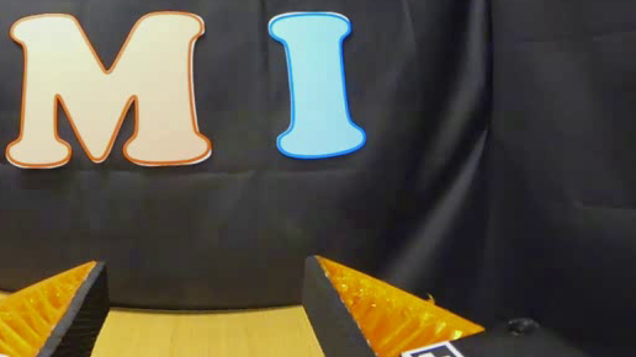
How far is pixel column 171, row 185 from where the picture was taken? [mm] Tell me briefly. The distance from the camera to pixel column 171, row 185 is 670 millimeters.
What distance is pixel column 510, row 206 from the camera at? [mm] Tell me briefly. The depth of pixel column 510, row 206 is 935 millimeters.
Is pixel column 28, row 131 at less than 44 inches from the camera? yes
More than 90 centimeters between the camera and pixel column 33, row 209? no
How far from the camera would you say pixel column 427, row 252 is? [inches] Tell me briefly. From where the picture was taken, pixel column 427, row 252 is about 38.0 inches away.
